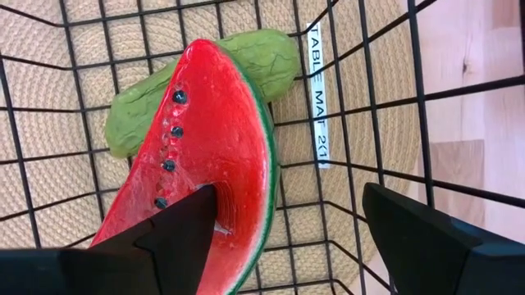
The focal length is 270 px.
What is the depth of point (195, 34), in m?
0.176
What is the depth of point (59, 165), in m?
0.184
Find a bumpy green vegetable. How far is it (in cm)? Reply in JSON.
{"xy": [263, 49], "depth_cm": 13.7}
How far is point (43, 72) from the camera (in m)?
0.179
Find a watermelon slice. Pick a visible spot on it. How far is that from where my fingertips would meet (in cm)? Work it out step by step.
Where the fingertips would meet: pixel (289, 196), depth ≈ 11.0 cm
Watermelon slice: pixel (207, 147), depth ≈ 10.6 cm
Ahead = object depth − fingertip depth = 10.6 − 11.0 = -0.4 cm
Right of the fingertips ≈ -3.3 cm
Down from the fingertips ≈ -2.0 cm
Total distance = √(ahead² + right² + down²) = √((-0.4)² + (-3.3)² + (-2.0)²) = 3.9 cm
